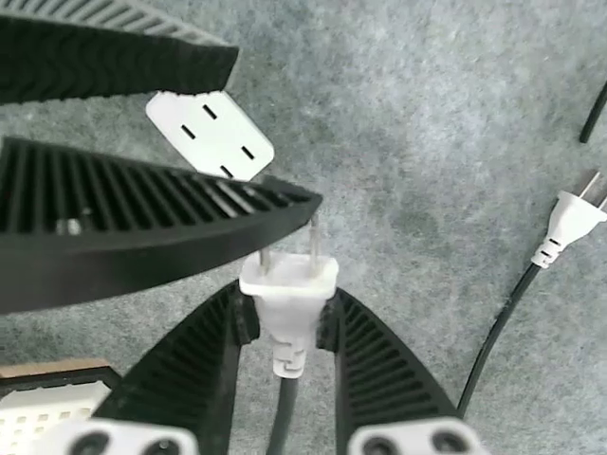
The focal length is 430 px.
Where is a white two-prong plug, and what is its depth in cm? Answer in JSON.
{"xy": [291, 286], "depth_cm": 12.0}
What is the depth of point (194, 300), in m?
0.230
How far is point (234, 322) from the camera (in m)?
0.117
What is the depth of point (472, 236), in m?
0.228
